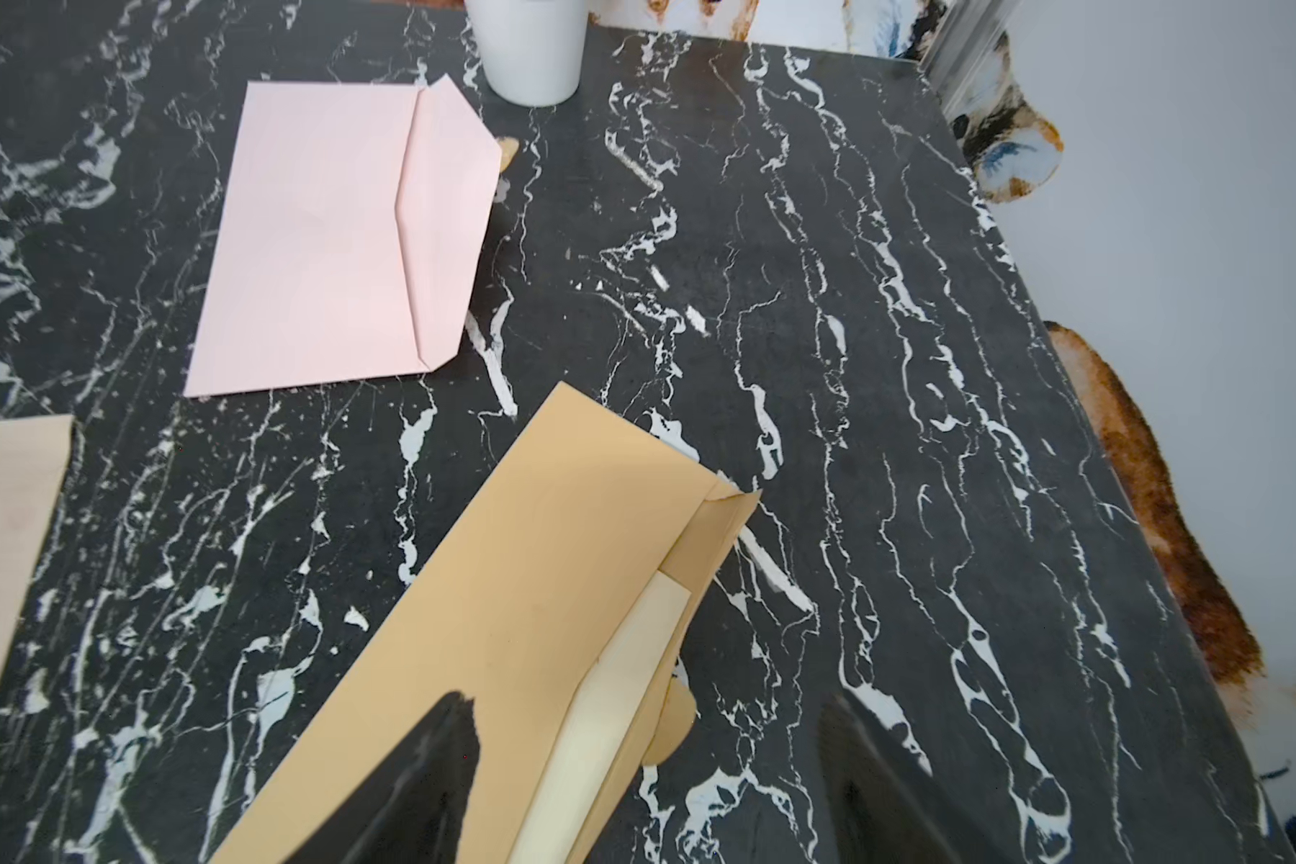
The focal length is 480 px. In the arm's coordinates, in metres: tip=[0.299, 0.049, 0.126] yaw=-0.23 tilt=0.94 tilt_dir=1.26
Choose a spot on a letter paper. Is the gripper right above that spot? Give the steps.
Letter paper: at (615, 696)
Where the gripper would land: (619, 708)
Offset right in the picture ≈ -0.002 m
Offset up in the picture ≈ 0.004 m
Picture right, in the arm's axes = (cos(yaw), sin(yaw)) = (cos(-0.23), sin(-0.23)) = (0.974, -0.228)
Picture up, in the arm's axes = (-sin(yaw), cos(yaw)) = (0.228, 0.974)
Move = offset right · picture right + offset up · picture up = -0.002 · (0.974, -0.228) + 0.004 · (0.228, 0.974) = (-0.001, 0.004) m
Target = tip + move = (0.299, 0.049) + (-0.001, 0.004) = (0.298, 0.053) m
Distance to move = √((-0.001)² + 0.004²) = 0.004 m
Lined up (within 0.02 m)? 0.004 < 0.02, so yes
